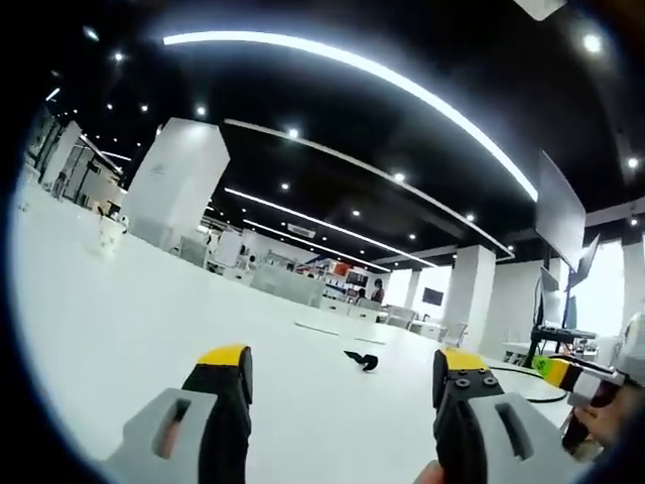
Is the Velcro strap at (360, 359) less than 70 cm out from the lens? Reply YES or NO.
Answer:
YES
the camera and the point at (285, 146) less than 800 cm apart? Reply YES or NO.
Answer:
YES
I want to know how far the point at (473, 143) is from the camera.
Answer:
roughly 210 cm
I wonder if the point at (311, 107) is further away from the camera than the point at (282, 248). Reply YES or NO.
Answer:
NO
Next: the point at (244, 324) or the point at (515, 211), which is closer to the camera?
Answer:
the point at (244, 324)
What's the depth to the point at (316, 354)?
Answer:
roughly 35 cm
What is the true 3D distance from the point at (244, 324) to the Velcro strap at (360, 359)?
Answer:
roughly 24 cm
